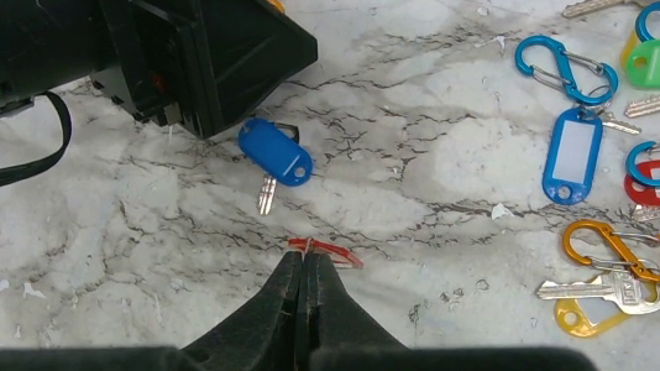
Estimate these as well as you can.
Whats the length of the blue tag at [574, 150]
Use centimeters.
4.9cm
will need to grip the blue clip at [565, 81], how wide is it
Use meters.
0.020m
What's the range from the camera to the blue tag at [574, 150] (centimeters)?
23.5cm
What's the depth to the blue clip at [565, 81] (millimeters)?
238mm
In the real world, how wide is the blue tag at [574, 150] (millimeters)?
22mm
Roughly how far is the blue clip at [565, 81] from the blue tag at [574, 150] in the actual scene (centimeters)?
3.5cm
